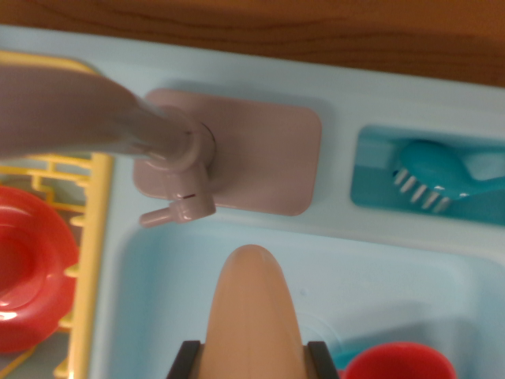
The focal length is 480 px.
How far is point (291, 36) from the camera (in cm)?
33.0
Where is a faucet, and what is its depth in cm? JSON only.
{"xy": [55, 110], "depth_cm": 9.4}
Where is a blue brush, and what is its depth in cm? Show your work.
Location: (432, 169)
Opposite edges: (432, 209), (459, 158)
Apparent size = sqrt((459 - 432)^2 + (209 - 158)^2) = 58 px
Actual size ≈ 2.9 cm
Distance = focal length * actual size / apparent size = 480 * 2.9 / 58 = 24.0 cm
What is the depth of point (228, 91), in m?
0.232
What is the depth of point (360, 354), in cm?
27.8
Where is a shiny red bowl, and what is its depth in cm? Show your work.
Location: (37, 242)
Opposite edges: (39, 199), (39, 342)
Apparent size = 342 - 199 = 143 px
Actual size ≈ 8.5 cm
Distance = focal length * actual size / apparent size = 480 * 8.5 / 143 = 28.5 cm
